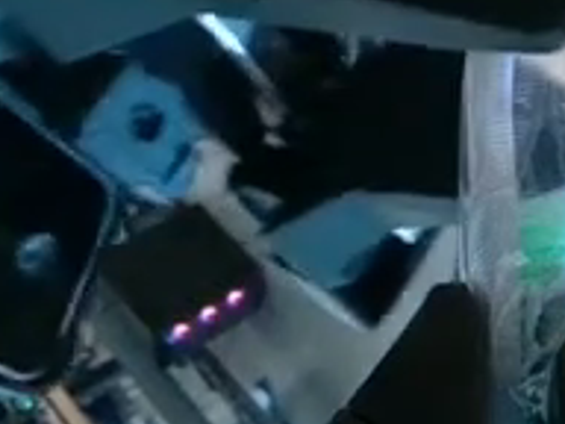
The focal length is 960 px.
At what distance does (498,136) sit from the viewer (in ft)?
0.342

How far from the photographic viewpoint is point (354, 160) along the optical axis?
17.9cm

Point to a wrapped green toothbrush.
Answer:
[551,75]

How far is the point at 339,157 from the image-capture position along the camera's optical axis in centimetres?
18.2

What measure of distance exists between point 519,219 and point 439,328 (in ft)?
0.057

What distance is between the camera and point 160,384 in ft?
14.129

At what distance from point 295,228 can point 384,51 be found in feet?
0.128

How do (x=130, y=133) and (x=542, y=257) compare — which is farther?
(x=130, y=133)

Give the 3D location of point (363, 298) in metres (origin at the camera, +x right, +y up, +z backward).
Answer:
(0.019, -0.020, -0.222)

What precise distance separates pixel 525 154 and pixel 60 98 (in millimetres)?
100

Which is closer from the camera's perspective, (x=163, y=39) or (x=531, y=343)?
(x=531, y=343)

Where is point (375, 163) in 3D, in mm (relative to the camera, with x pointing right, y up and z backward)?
(17, 9, -175)

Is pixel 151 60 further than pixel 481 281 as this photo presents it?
Yes

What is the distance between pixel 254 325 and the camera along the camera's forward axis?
4418mm

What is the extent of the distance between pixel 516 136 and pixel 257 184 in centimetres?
9.5

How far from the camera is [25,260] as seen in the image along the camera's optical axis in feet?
0.594

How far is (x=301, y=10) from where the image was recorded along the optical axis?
0.395 feet

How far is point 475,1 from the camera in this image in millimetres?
107
